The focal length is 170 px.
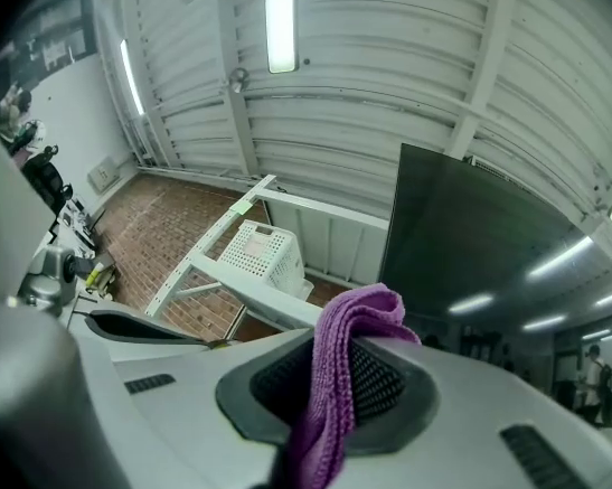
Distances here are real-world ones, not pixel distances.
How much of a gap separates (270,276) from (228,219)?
323mm

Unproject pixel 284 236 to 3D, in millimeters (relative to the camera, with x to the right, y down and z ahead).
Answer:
(-77, -28, 613)

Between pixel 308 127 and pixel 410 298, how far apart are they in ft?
5.604

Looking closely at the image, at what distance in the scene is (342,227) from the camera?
29.18 inches

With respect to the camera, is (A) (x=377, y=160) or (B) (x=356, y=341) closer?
(B) (x=356, y=341)

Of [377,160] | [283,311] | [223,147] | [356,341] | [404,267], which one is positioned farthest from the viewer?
[223,147]

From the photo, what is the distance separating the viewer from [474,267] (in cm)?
11.8

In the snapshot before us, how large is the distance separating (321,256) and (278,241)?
1.484 ft

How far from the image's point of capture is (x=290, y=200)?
2.395 feet

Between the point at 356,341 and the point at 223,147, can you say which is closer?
the point at 356,341

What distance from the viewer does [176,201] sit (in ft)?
6.516

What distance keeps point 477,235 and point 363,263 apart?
2.466 ft

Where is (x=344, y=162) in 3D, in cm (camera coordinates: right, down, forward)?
(34.8, -79.0, 151.4)

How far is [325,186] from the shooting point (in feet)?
5.981

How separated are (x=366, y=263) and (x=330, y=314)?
2.707ft

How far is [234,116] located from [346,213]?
1593 millimetres

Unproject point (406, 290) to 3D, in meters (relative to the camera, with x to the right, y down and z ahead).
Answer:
(0.081, 0.037, 0.119)

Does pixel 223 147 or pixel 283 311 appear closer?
pixel 283 311

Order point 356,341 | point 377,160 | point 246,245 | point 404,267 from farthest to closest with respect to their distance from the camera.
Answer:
point 377,160
point 246,245
point 404,267
point 356,341

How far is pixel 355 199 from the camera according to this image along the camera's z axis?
177.1cm

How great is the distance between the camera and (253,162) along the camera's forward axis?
6.193 ft

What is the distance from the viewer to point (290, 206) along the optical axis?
0.739 metres

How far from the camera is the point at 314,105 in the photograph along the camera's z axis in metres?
1.224
